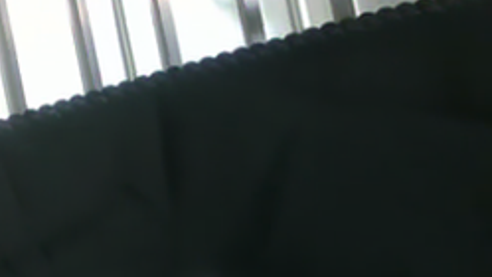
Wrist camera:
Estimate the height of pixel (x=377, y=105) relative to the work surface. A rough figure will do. It's 0 in up.
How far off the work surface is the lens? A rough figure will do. The camera is at 16 in.
